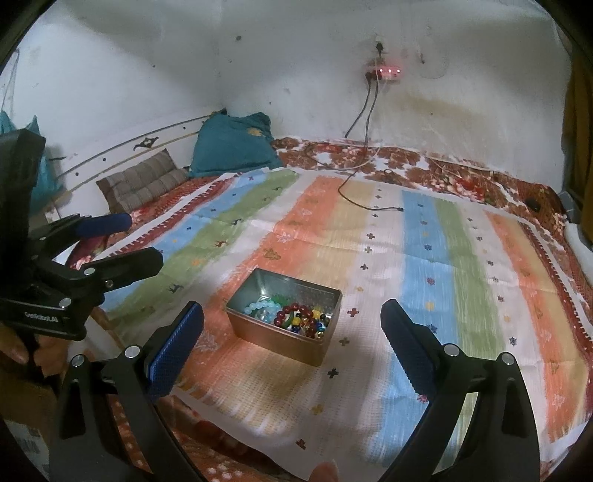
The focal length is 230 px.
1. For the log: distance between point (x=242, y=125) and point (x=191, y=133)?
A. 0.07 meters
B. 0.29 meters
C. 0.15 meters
B.
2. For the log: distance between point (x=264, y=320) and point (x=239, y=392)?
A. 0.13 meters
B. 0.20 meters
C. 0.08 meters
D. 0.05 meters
A.
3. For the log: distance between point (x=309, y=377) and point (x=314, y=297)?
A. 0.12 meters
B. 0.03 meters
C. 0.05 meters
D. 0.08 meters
A.
